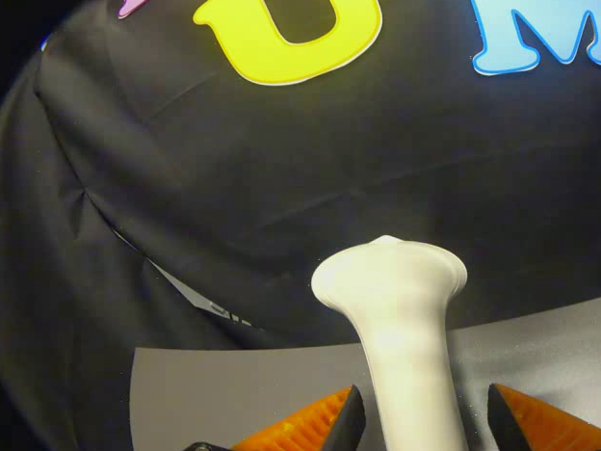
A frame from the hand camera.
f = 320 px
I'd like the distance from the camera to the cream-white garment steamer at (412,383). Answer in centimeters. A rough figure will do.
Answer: Roughly 12 centimeters from the viewpoint.
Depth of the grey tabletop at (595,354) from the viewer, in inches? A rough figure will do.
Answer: About 4 inches.
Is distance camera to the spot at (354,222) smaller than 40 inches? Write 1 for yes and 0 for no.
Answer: 1
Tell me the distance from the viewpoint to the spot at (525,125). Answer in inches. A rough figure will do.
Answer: 17 inches.
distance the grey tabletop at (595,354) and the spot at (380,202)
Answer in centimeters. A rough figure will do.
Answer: About 53 centimeters.
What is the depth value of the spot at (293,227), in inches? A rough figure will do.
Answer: Depth: 27 inches.
